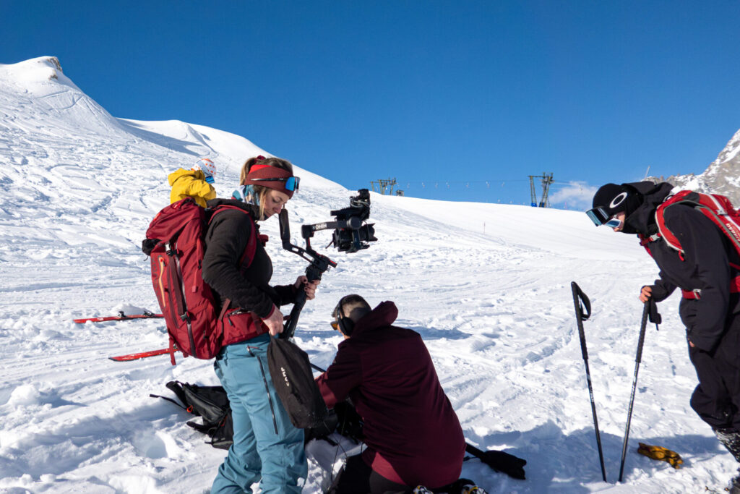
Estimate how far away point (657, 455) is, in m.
3.482
